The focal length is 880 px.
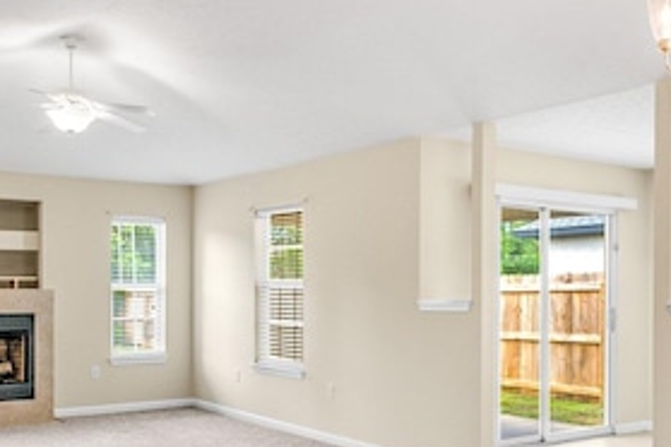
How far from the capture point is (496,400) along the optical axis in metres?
6.13

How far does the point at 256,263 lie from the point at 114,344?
193 cm

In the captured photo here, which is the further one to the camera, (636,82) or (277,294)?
(277,294)

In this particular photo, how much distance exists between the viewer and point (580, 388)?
25.5 ft

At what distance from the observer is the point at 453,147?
663cm

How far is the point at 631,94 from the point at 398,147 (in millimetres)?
1881

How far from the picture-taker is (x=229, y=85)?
18.7ft

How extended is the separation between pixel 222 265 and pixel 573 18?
18.5 feet

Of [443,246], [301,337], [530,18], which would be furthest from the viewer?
[301,337]

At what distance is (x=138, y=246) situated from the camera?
947 cm

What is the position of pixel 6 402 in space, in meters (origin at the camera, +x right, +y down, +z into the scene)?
(-3.13, 1.72, 8.50)

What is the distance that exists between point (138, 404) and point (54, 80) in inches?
176

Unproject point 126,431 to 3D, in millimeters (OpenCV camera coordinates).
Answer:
(-1865, 1874, 7895)

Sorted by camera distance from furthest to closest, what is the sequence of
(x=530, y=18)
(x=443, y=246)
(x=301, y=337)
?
(x=301, y=337), (x=443, y=246), (x=530, y=18)

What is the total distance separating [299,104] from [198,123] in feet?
3.52

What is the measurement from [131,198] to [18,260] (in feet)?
4.19

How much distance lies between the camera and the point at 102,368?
9.06 metres

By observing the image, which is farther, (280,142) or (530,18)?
(280,142)

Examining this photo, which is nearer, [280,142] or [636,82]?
[636,82]

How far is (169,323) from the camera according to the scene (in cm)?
948

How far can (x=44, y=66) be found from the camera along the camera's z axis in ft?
17.8

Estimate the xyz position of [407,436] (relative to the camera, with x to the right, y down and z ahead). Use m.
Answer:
(0.54, 1.60, 6.46)

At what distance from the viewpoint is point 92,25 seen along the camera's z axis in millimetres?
4704
